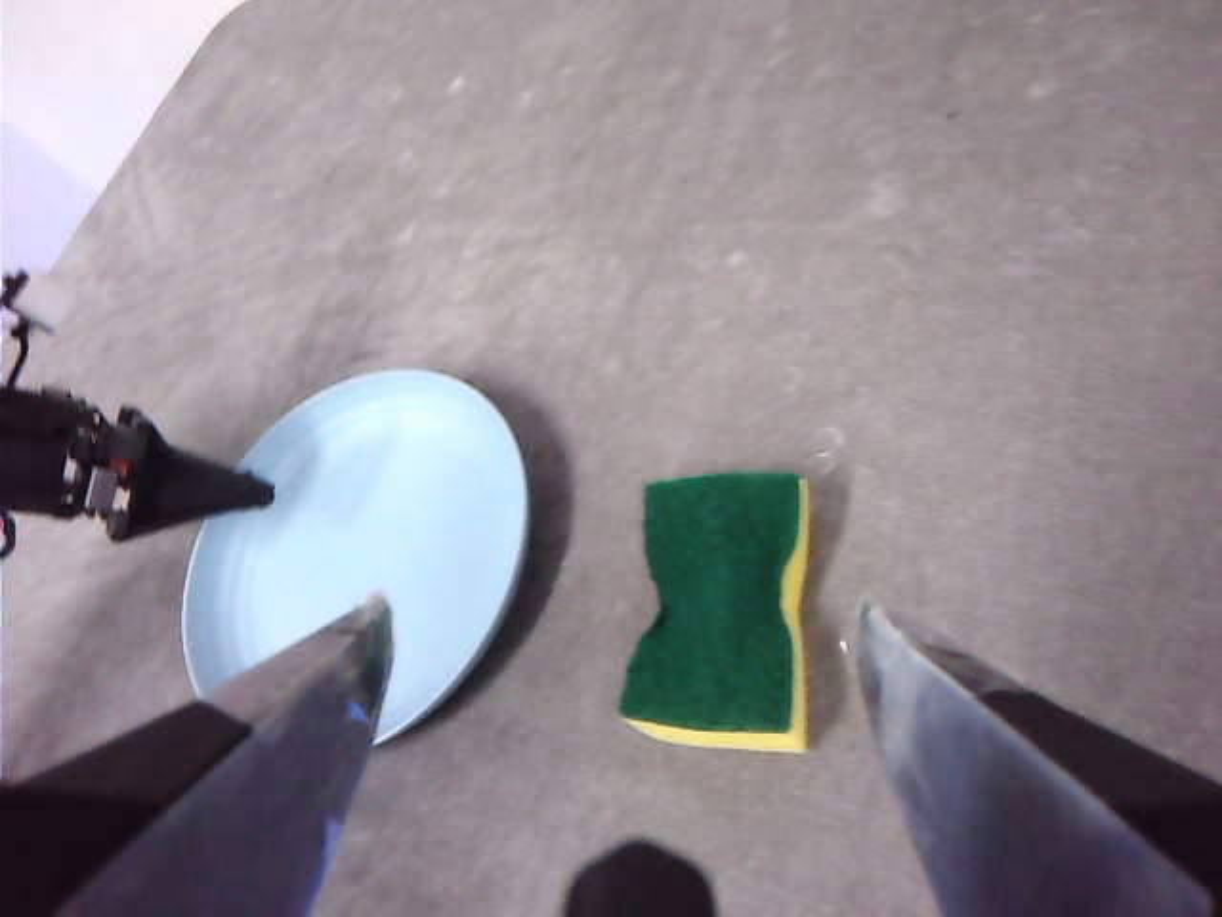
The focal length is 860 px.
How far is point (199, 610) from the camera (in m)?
0.451
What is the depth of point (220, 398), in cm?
60.1
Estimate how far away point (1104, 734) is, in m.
0.092
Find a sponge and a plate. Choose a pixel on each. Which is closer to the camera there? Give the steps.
Sponge: pixel (715, 679), depth ≈ 31.4 cm
Plate: pixel (396, 472), depth ≈ 47.6 cm
Depths: 31.4 < 47.6
Closer: sponge
